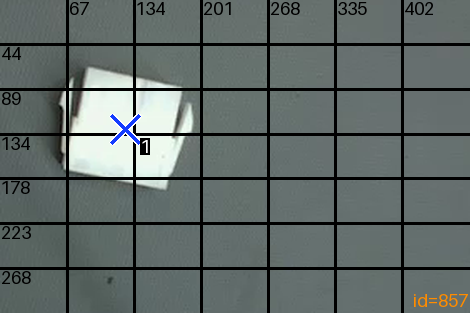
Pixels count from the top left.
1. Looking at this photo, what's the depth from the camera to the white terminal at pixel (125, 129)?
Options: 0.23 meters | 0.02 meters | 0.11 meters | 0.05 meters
0.23 meters
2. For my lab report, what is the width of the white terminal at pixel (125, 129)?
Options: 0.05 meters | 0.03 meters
0.03 meters
